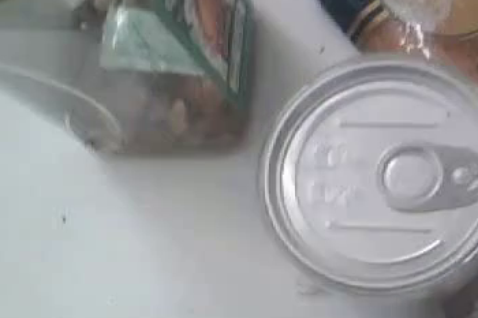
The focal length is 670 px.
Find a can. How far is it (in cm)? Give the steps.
Pixel: (387, 164)
Edge pixels: (330, 290), (461, 77)
Apparent span = sqrt((461 - 330)**2 + (290 - 77)**2) = 250 px
Actual span ~ 7.3 cm
Depth = focal length * actual span / apparent span = 670 * 7.3 / 250 = 19.6 cm
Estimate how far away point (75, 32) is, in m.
0.237
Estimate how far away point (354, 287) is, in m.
0.188
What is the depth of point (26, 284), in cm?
34.3
